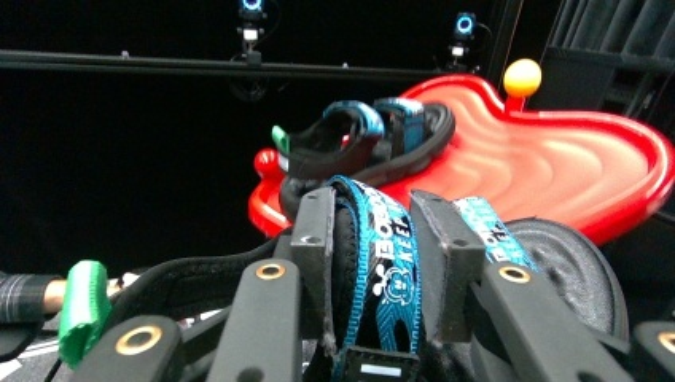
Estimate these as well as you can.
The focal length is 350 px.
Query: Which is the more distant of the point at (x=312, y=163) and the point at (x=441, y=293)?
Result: The point at (x=312, y=163).
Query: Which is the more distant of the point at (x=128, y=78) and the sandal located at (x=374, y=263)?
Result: The point at (x=128, y=78).
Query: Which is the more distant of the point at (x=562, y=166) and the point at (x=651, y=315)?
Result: The point at (x=651, y=315).
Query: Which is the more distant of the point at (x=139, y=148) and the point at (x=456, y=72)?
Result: The point at (x=456, y=72).
